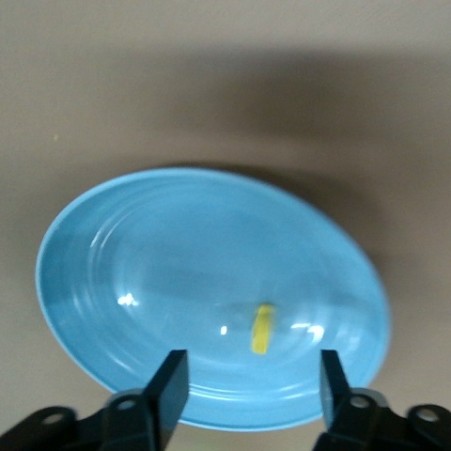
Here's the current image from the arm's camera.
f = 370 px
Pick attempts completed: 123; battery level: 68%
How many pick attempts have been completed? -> 123 pick attempts have been completed.
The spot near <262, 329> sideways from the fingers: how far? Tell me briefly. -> It's 0.2cm right.
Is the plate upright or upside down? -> Upright
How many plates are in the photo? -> One plate
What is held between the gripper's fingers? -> Nothing
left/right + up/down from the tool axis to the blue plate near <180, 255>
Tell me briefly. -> Shift 4.4cm left and 4.4cm up.
